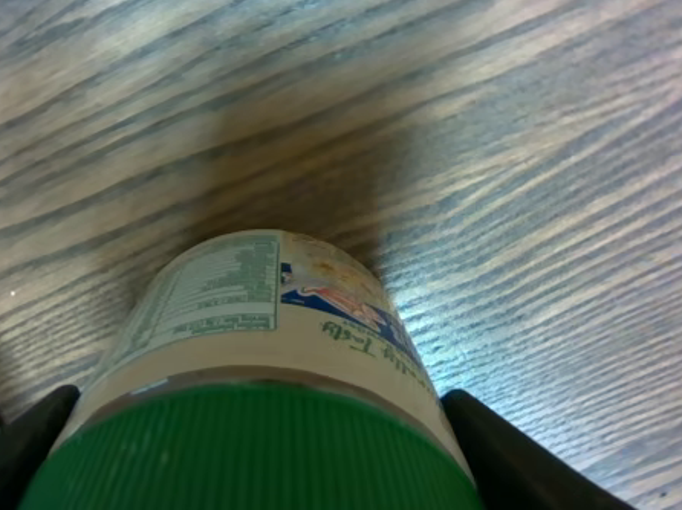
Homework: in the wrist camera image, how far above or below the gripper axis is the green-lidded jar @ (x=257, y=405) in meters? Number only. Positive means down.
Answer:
-0.025
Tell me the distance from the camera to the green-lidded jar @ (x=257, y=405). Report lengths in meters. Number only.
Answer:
0.063
